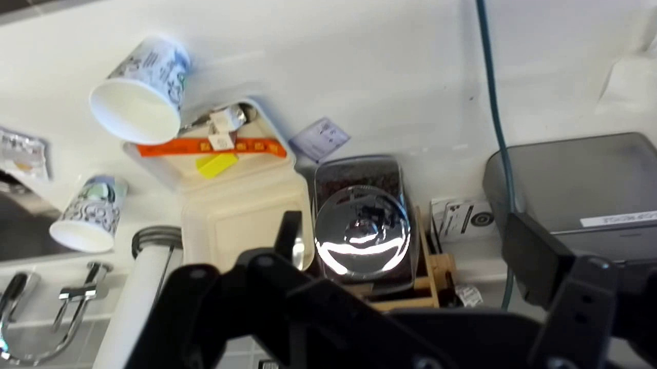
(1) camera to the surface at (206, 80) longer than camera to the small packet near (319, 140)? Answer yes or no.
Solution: no
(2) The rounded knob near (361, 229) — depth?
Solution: 49.6 centimeters
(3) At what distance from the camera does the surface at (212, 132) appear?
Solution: 50.7 centimeters
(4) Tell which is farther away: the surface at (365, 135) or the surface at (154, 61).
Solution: the surface at (365, 135)
